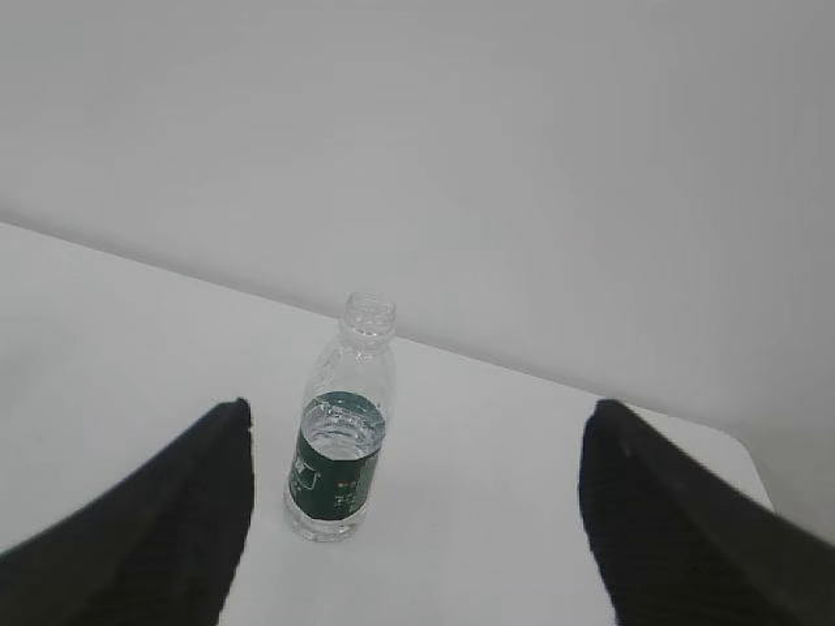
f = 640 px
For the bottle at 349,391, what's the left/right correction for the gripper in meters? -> Estimate: 0.036 m left.
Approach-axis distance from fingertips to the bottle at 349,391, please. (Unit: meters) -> Close to 0.227 m.
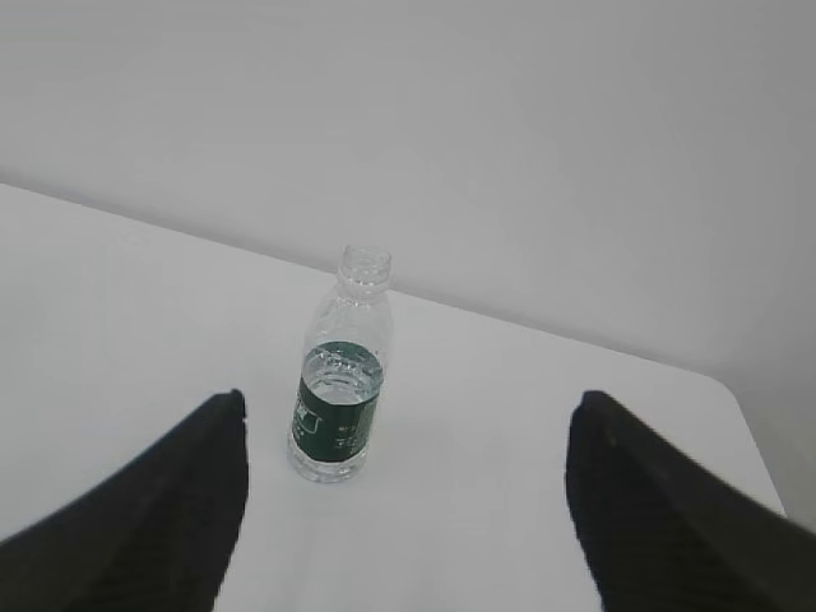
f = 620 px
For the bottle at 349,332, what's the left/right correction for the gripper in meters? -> Estimate: 0.030 m left.
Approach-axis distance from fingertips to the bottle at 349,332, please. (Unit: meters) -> Close to 0.242 m.
